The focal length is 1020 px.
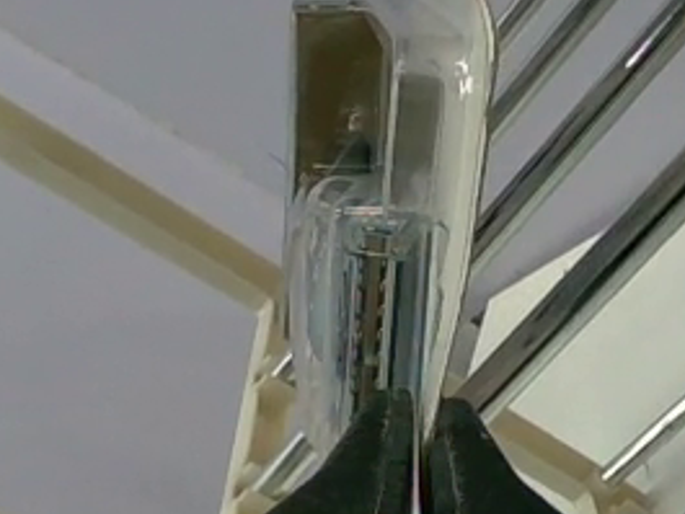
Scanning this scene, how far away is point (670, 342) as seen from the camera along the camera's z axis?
1.602ft

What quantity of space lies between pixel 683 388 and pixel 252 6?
0.317 m

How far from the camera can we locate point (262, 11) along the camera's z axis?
1.924 feet

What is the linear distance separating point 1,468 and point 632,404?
0.330 m

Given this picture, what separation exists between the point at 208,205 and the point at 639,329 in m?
0.299

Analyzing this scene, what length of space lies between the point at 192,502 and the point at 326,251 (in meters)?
0.456

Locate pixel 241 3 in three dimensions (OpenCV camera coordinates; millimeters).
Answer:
(-56, -143, 585)

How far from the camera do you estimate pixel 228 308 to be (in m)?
0.662

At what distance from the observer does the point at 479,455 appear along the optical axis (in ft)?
0.371

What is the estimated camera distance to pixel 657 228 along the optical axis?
0.569ft

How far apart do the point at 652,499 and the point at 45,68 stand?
17.97 inches

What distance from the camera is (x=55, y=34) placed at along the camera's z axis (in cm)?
65.0

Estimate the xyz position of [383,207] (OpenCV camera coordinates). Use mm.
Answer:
(7, -8, 164)

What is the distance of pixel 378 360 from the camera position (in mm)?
159

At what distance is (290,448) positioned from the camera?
0.305 metres

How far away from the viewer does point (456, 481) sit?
10.4 cm

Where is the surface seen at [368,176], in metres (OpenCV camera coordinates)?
(0.005, -0.013, 0.170)
